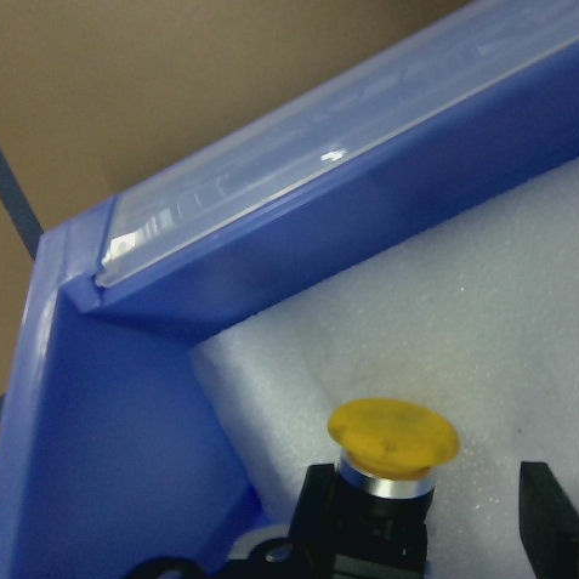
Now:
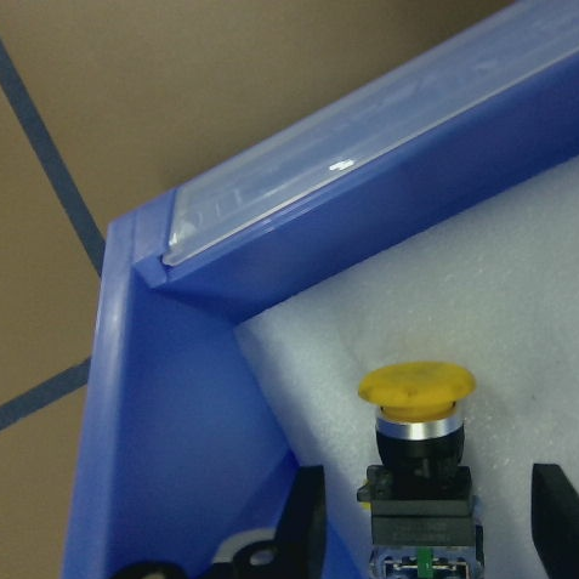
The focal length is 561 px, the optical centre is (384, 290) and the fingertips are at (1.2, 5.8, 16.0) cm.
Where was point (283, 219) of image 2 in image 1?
[234, 233]
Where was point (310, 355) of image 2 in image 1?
[271, 381]
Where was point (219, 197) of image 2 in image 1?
[165, 205]
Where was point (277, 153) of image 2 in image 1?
[234, 152]
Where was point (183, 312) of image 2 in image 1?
[123, 337]
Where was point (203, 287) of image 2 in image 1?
[145, 309]
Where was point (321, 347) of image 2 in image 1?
[284, 373]
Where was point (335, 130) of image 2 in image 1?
[314, 122]
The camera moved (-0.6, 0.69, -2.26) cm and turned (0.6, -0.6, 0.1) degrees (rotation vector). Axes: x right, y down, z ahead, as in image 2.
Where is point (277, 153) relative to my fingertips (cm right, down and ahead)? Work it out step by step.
In image 1: (234, 152)
Lens distortion: small
Without the rotation = (234, 152) rotated by (-0.6, 0.6, -0.1) degrees = (240, 159)
Disparity in x = 240 − 277 = -37 px
Pixels from centre = 240 − 384 = -144 px
Depth = (focal length × move right − pixels from centre × move ahead) / disparity = (561 × (-0.6) − (-144) × (-2.26)) / (-37) = (-336.6 − 325.44) / (-37) = -662.04 / (-37) = 17.9 cm
Right of the camera = (x − centre x) × depth / focal length = (277 − 384) × 17.9 / 561 = -3.4 cm
Down from the camera = (y − centre y) × depth / focal length = (153 − 290) × 17.9 / 561 = -4.4 cm
From the fingertips = (right, down, depth) − fingertips = (-3.4, -4.4, 17.9) − (1.2, 5.8, 16.0) = (-4.6, -10.2, 1.9) cm
Is that point where the fingertips would close? no
